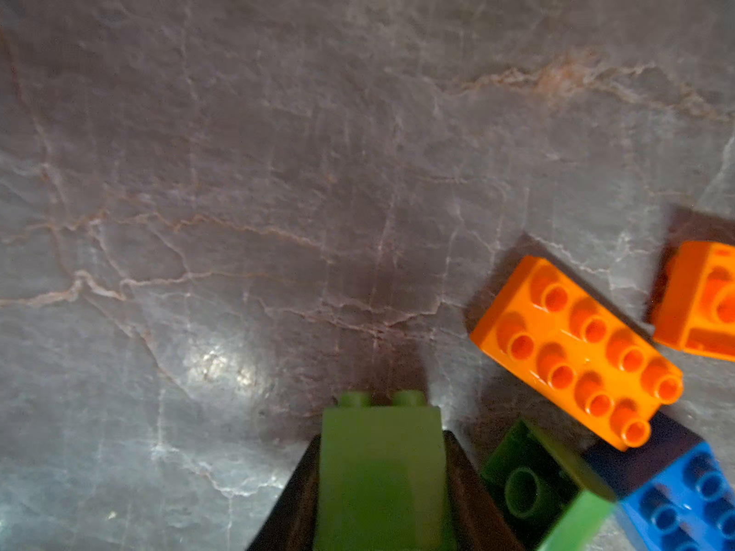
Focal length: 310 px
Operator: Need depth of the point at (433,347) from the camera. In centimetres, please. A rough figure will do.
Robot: 10 cm
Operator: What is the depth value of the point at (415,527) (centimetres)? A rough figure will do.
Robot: 7 cm
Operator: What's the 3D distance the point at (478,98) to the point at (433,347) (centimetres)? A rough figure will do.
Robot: 7 cm
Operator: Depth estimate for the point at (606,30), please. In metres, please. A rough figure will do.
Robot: 0.09 m
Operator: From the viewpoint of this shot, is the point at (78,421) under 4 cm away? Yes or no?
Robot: No
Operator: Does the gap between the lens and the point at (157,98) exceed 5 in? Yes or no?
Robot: No
